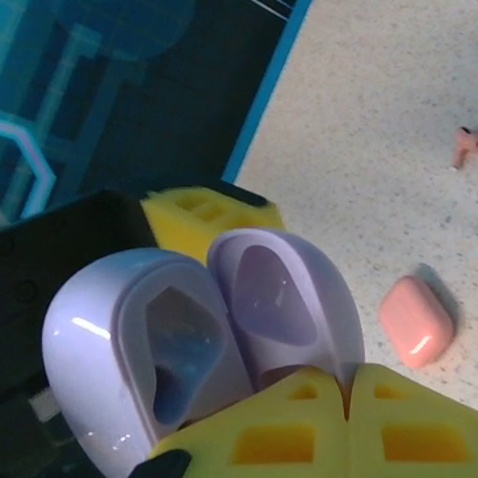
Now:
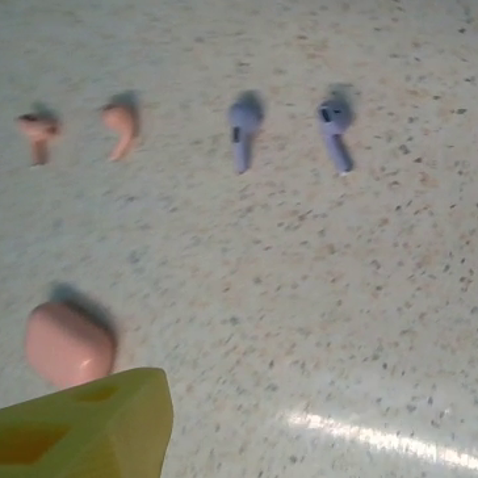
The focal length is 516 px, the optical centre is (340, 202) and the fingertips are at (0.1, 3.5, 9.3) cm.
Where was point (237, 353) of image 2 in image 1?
out of view
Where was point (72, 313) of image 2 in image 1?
[431, 294]
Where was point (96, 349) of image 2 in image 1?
[439, 332]
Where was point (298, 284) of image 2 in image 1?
out of view
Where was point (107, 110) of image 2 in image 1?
out of view
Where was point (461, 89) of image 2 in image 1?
out of view
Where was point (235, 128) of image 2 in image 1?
out of view
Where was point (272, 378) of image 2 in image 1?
out of view
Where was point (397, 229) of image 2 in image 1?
out of view
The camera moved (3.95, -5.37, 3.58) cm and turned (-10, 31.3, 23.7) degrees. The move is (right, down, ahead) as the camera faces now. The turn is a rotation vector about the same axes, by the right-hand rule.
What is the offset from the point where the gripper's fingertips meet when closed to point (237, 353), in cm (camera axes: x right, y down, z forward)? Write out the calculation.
Match in image 1: out of view, so can't triangulate
Estimated depth ~ 26.3 cm
Right of the camera = (x - centre x) * depth / focal length = (237 - 340) * 26.3 / 516 = -5.2 cm
Down from the camera = (y - centre y) * depth / focal length = (353 - 202) * 26.3 / 516 = 7.7 cm
Offset = (right, down, depth) - fingertips = (-5.2, 7.7, 26.3) - (0.1, 3.5, 9.3) = (-5.3, 4.2, 17.0) cm
Is that point where the fingertips would close? no
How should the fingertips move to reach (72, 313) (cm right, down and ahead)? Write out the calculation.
Match in image 1: (431, 294)
Lens distortion: small
Without the rotation = (431, 294) rotated by (10, -31.3, -23.7) degrees = (159, 220)
Parallax in y = 220 - 313 = -93 px
Pixels from centre = 220 - 202 = 18 px
Depth = (focal length * move down - pixels from centre * move ahead) / parallax = (516 * (-5.37) - 18 * 3.58) / (-93) = (-2770.92 - 64.44) / (-93) = -2835.36 / (-93) = 30.5 cm
Right of the camera = (x - centre x) * depth / focal length = (72 - 340) * 30.5 / 516 = -15.8 cm
Down from the camera = (y - centre y) * depth / focal length = (313 - 202) * 30.5 / 516 = 6.6 cm
Offset = (right, down, depth) - fingertips = (-15.8, 6.6, 30.5) - (0.1, 3.5, 9.3) = (-15.9, 3.1, 21.2) cm
Is that point where the fingertips would close? no
